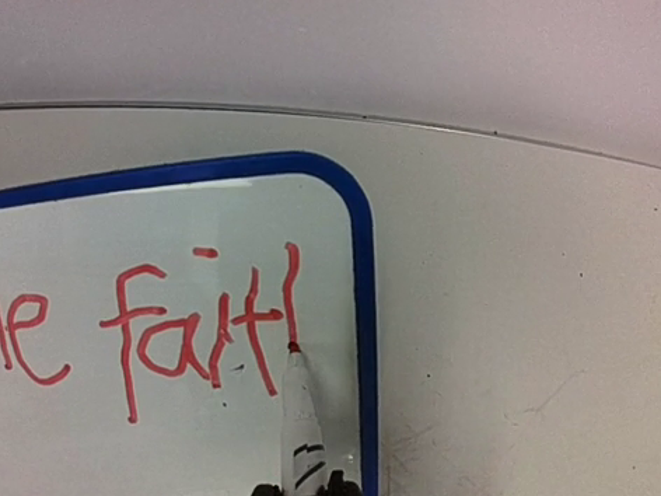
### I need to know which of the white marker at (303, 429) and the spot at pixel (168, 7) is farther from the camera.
The spot at pixel (168, 7)

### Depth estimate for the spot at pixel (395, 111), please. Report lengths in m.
0.55 m

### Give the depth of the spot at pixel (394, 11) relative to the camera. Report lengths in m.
0.46 m

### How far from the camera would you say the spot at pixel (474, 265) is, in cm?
37 cm

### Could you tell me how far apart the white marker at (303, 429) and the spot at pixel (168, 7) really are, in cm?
56 cm

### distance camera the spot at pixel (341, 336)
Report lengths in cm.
14 cm

